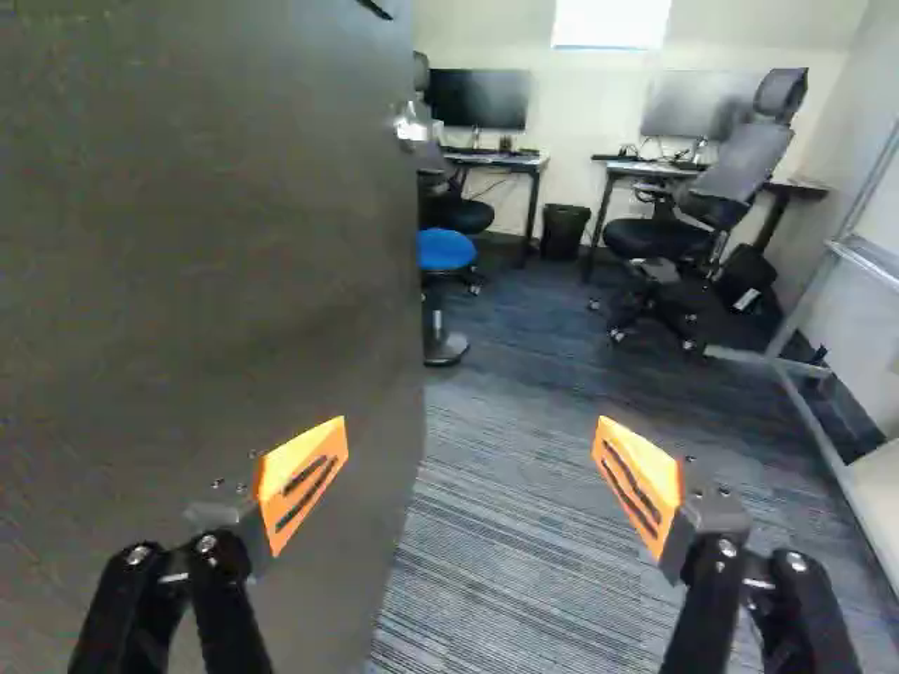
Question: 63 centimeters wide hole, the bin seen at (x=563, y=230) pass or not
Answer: Yes.

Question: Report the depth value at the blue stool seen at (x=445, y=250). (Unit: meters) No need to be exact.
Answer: That's 1.32 meters.

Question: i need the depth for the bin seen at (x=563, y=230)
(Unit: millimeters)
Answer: 2689 millimeters, roughly.

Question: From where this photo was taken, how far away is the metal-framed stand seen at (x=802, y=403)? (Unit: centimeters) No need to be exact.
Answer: Around 132 centimeters.

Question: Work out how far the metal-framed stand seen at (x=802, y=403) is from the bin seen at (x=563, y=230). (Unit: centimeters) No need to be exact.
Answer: My estimate is 190 centimeters.

